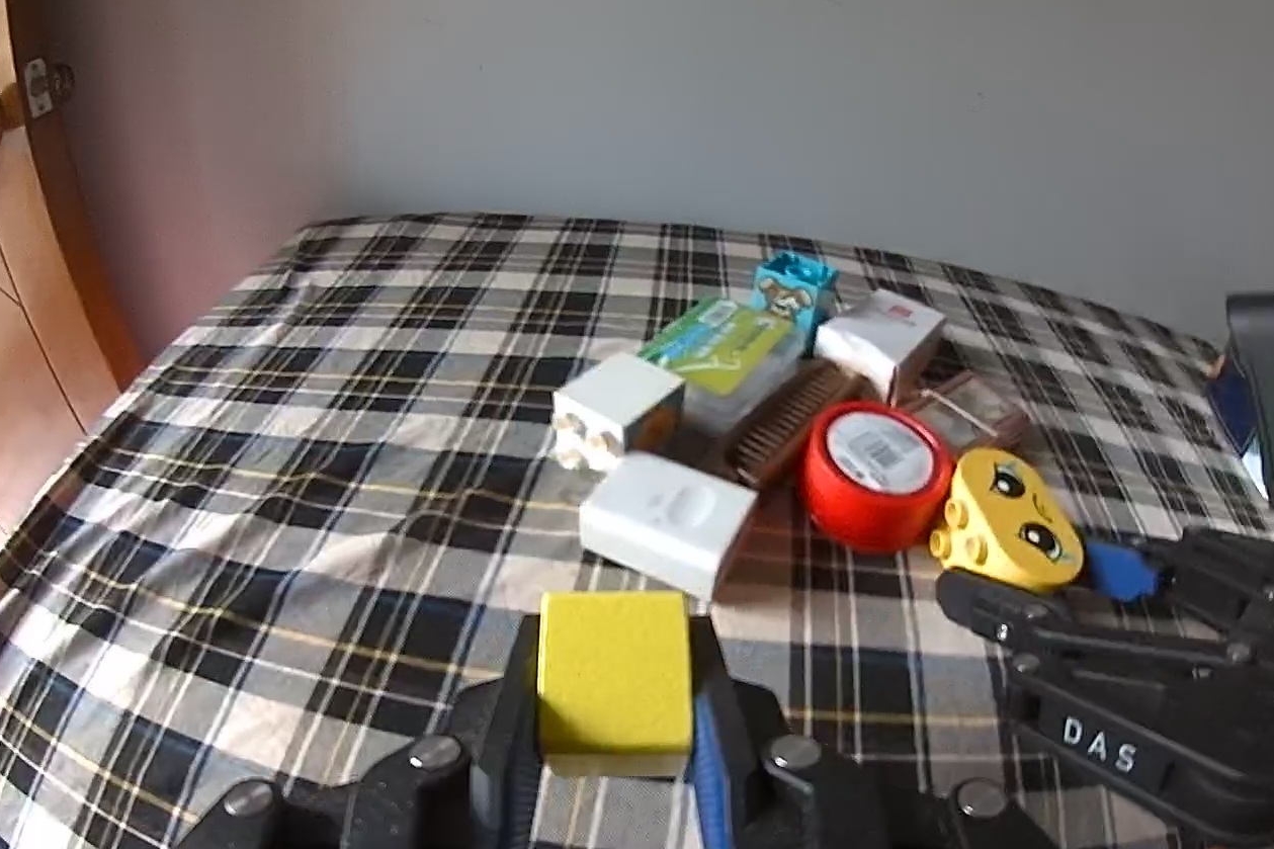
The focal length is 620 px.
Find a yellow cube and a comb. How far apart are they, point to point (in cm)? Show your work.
Yellow cube: at (613, 654), depth ≈ 9.7 cm
Comb: at (771, 434), depth ≈ 23.0 cm
Offset across the image ≈ 7.5 cm
Depth offset = 23.0 − 9.7 = 13.3 cm
Distance = √(offset across the image² + depth offset²) = √(7.5² + 13.3²) = 15.3 cm
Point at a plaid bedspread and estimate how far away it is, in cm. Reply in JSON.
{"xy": [316, 525], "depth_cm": 21.0}
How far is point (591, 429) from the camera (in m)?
0.21
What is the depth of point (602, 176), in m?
0.42
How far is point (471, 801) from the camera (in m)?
0.07
